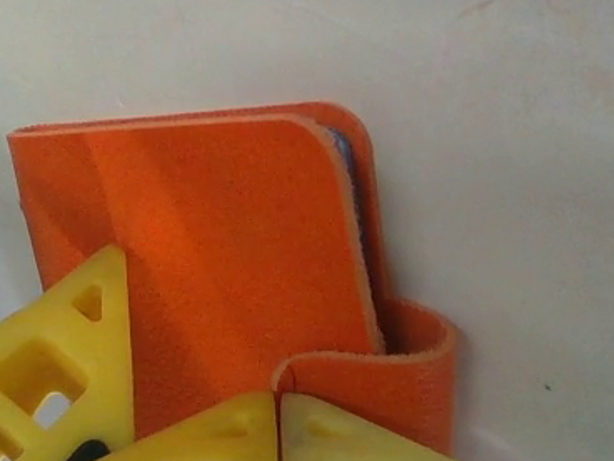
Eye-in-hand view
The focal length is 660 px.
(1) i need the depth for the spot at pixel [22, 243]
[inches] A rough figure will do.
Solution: 6 in
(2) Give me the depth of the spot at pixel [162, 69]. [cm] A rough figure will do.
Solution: 11 cm
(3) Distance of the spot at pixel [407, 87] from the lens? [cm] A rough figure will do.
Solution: 9 cm
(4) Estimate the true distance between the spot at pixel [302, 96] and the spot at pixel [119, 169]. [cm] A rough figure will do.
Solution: 3 cm
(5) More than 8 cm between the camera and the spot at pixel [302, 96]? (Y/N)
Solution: Y
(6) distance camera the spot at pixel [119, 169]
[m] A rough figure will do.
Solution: 0.10 m
